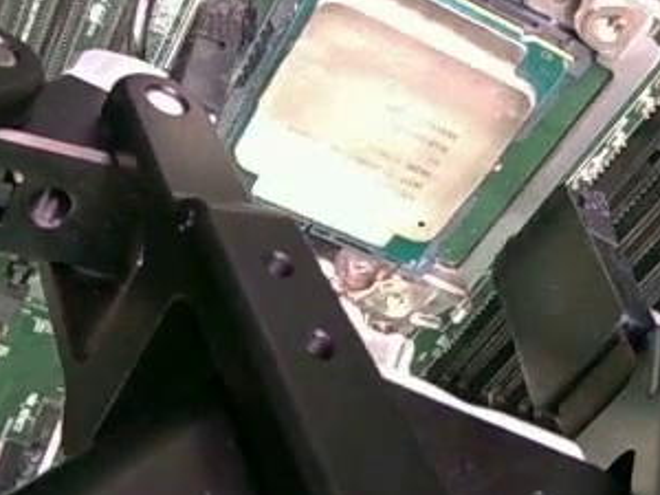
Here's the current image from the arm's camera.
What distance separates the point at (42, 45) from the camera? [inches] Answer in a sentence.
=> From the lens, the point at (42, 45) is about 5.8 inches away.
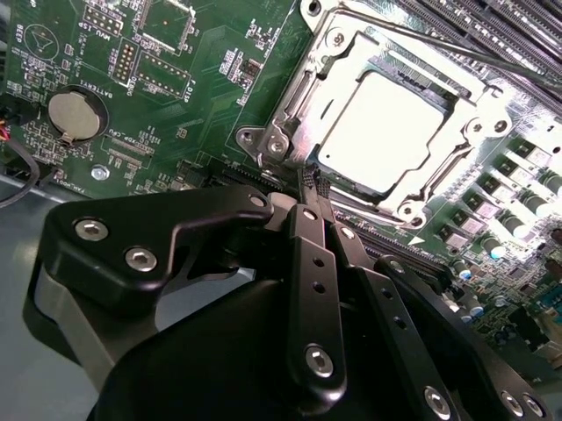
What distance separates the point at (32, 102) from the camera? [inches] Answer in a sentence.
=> From the lens, the point at (32, 102) is about 5.6 inches away.
